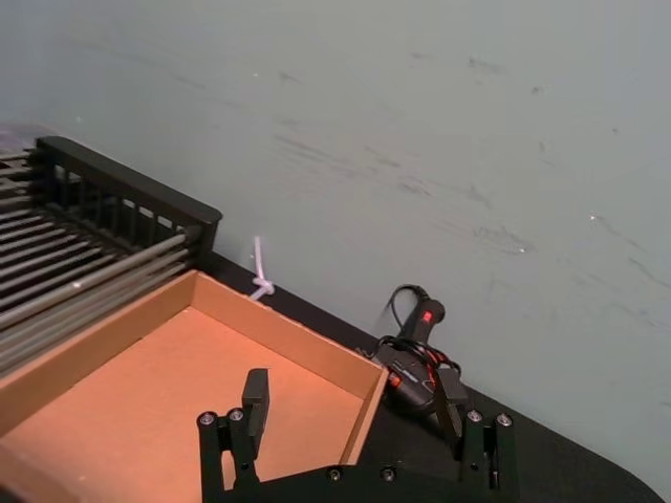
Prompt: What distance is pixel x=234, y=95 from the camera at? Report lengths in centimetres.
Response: roughly 43.2 cm

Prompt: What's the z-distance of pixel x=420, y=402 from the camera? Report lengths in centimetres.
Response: roughly 35.8 cm

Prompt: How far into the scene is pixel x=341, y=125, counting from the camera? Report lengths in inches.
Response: roughly 15.9 in

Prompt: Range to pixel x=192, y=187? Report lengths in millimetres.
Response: roughly 488 mm

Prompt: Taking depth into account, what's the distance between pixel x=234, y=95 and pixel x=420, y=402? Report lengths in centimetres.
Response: roughly 35.5 cm

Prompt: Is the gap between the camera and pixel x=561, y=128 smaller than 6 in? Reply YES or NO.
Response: NO

